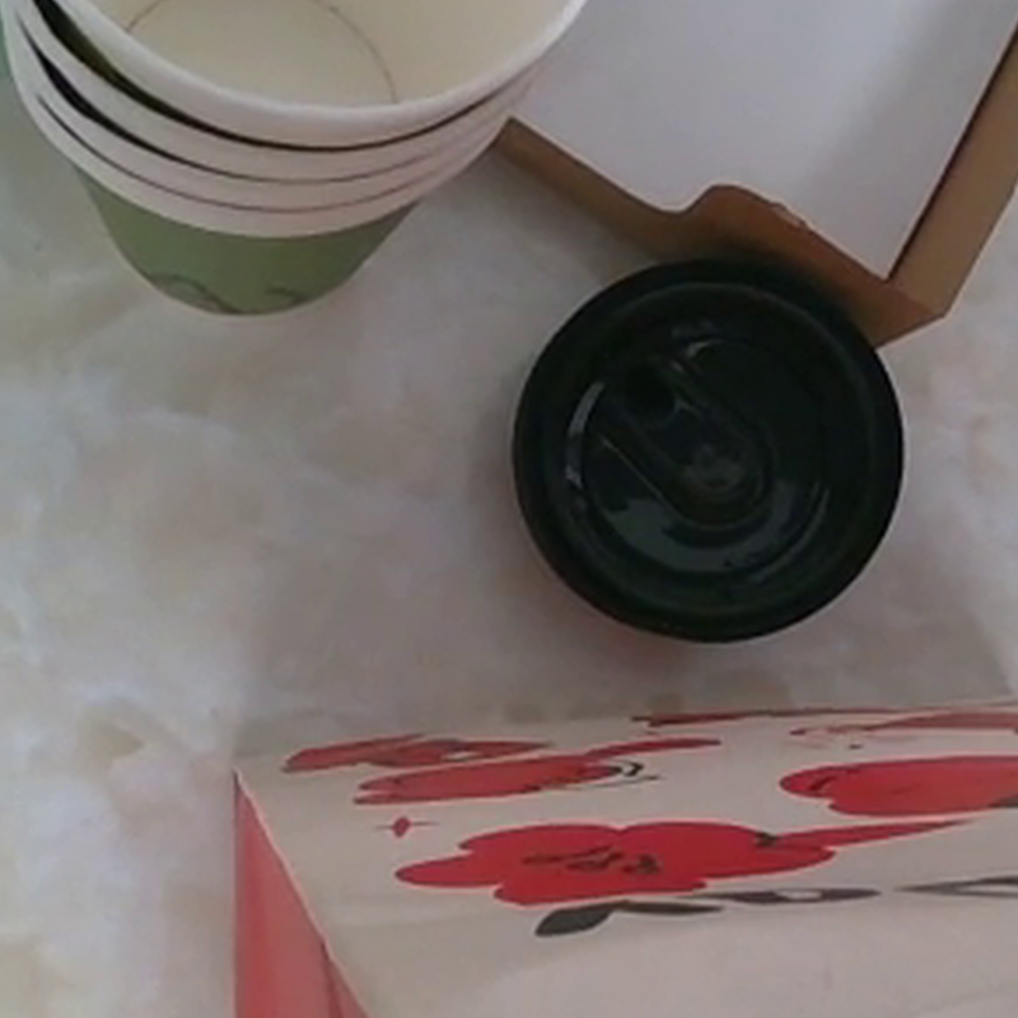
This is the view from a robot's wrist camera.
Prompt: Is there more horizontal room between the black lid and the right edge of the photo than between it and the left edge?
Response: No.

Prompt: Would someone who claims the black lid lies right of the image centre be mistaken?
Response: No.

